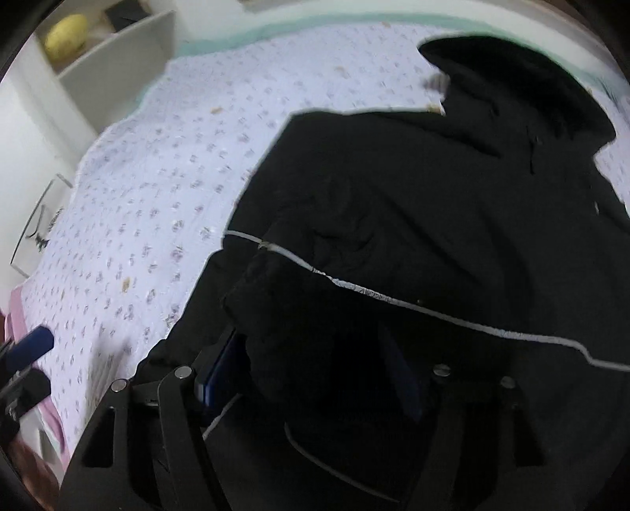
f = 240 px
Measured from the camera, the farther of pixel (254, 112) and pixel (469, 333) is pixel (254, 112).
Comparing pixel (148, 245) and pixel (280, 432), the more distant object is pixel (148, 245).
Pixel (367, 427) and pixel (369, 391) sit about 1.9 cm from each other.
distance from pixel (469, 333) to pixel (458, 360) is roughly 1.5 cm
